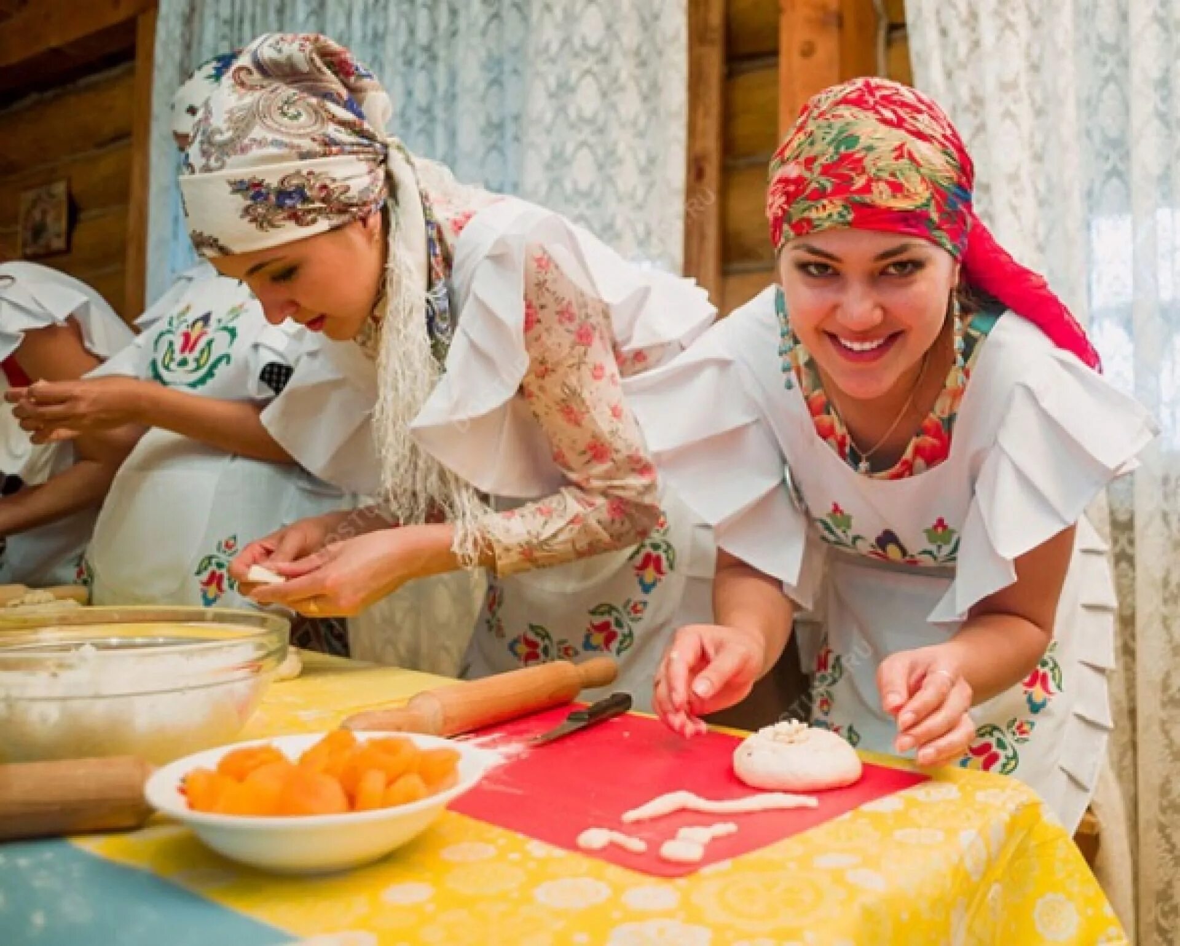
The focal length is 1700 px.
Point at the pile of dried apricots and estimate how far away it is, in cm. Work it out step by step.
Position in the image: (322, 776)
Edge pixels: (183, 790), (457, 767)
Span in pixels = √((457 - 183)² + (790 - 767)²) = 275 px
Real span ≈ 18.5 cm
Depth = focal length · real span / span in pixels = 1700 · 18.5 / 275 = 114.4 cm
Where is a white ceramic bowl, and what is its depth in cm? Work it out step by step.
Position in the image: (311, 829)
Edge pixels: (156, 808), (487, 771)
Span in pixels = √((487 - 156)² + (808 - 771)²) = 333 px
Real span ≈ 21.7 cm
Depth = focal length · real span / span in pixels = 1700 · 21.7 / 333 = 110.8 cm
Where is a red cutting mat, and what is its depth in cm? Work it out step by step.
Position in the image: (632, 781)
Edge pixels: (458, 799), (922, 781)
Span in pixels = √((922 - 458)² + (799 - 781)²) = 464 px
Real span ≈ 35.6 cm
Depth = focal length · real span / span in pixels = 1700 · 35.6 / 464 = 130.4 cm
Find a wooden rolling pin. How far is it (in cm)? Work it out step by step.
Position in the image: (490, 699)
Edge pixels: (346, 726), (617, 669)
Span in pixels = √((617 - 346)² + (726 - 669)²) = 277 px
Real span ≈ 23.9 cm
Depth = focal length · real span / span in pixels = 1700 · 23.9 / 277 = 146.7 cm
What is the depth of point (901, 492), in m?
1.651
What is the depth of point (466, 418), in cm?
180.4
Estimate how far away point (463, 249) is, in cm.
190.0
